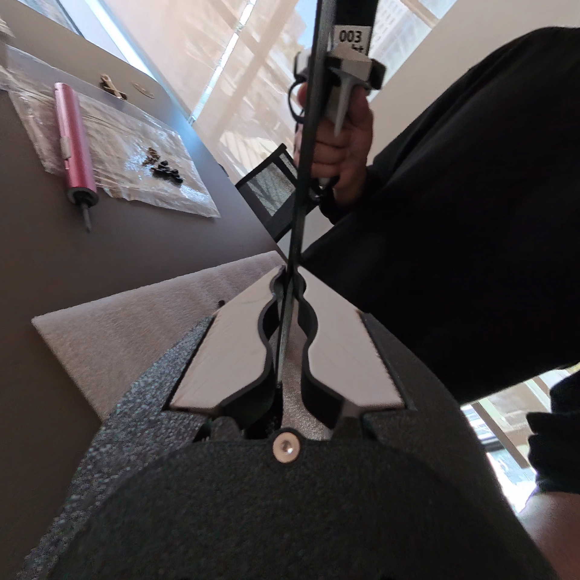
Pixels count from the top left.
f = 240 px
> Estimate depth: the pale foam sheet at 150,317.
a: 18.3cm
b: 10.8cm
a
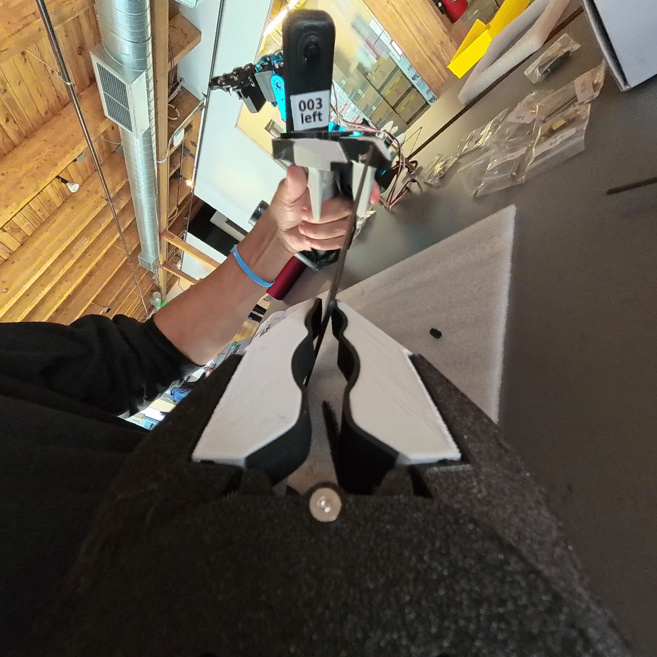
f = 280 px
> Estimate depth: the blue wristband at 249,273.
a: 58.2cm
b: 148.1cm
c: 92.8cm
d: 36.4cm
d
